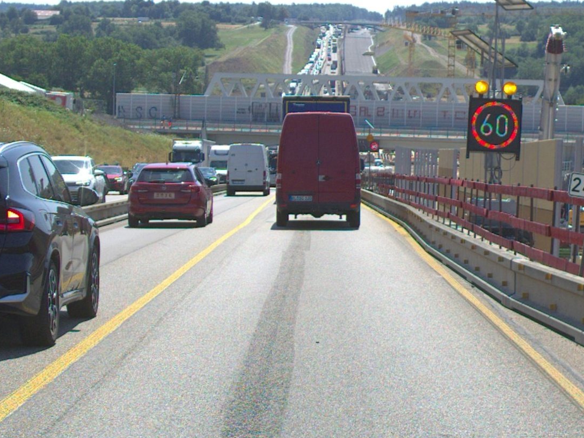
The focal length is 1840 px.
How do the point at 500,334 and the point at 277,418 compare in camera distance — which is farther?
the point at 500,334

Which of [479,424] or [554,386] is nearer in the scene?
[479,424]

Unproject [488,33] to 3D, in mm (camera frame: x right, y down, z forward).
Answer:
(5102, -4781, 47494)

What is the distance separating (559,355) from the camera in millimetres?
14492

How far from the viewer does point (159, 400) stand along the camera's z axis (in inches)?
457

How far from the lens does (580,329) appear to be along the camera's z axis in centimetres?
1580

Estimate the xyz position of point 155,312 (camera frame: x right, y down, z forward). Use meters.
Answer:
(-1.33, 0.90, 18.02)

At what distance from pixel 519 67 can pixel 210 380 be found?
115 ft

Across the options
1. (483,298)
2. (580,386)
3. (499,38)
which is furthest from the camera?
(499,38)

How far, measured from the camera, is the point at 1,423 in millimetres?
10491

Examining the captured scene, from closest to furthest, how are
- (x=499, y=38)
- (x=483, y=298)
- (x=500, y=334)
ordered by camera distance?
(x=500, y=334)
(x=483, y=298)
(x=499, y=38)

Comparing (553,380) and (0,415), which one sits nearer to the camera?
(0,415)

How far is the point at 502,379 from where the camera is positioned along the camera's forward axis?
1284 cm

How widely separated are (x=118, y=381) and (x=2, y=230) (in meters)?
1.53

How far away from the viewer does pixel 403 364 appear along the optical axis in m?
13.5

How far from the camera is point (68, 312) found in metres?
14.9

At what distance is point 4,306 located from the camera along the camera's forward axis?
13.2 metres

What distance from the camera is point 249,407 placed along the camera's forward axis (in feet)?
37.2

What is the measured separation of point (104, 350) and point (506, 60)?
33289mm

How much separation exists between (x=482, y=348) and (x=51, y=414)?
5064 millimetres

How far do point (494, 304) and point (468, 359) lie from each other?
548cm

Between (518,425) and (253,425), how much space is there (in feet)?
5.07

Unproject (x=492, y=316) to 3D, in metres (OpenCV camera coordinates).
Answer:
(1.97, 0.95, 18.03)
